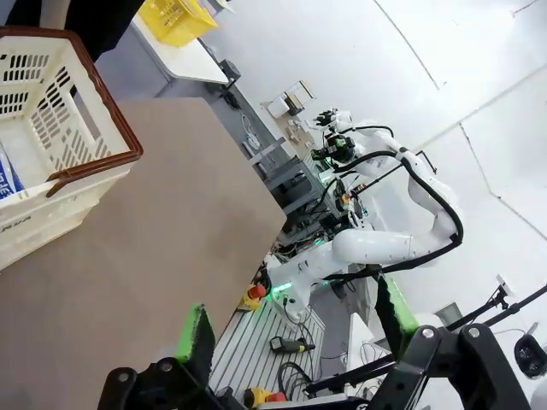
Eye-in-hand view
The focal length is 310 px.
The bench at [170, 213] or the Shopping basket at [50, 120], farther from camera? The bench
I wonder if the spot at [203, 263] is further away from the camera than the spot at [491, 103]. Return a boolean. False
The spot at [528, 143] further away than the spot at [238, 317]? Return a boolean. True
